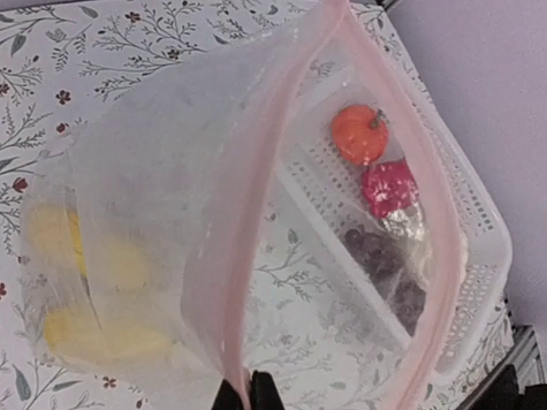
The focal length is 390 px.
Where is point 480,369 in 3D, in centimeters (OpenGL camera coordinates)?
(34.8, -27.4, -55.8)

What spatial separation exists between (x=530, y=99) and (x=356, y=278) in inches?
18.71

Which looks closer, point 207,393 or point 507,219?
point 207,393

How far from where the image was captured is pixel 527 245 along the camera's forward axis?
63.8 centimetres

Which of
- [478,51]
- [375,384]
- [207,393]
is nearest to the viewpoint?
[207,393]

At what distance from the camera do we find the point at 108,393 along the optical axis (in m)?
0.319

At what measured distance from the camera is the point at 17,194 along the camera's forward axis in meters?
0.325

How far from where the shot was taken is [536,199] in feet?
1.985

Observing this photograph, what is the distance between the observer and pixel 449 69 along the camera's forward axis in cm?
67.5

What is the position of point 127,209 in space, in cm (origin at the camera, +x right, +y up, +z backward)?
(-13.1, -0.4, -33.6)

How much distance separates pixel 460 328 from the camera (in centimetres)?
43.8

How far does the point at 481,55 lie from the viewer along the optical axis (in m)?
0.612

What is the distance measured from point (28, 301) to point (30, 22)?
1.044 feet

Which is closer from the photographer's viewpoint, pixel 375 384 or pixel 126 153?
pixel 126 153

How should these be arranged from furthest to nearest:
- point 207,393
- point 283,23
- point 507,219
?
point 507,219 → point 283,23 → point 207,393

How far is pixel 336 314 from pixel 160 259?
231mm

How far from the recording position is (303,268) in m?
0.449

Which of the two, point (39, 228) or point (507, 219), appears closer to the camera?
point (39, 228)

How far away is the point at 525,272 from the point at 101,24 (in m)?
0.820

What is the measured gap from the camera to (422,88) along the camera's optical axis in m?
0.676

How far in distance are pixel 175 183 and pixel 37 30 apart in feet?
0.863

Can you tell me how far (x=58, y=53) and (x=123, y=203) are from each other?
205mm

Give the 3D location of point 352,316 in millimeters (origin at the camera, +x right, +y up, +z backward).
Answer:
(98, -136, -464)
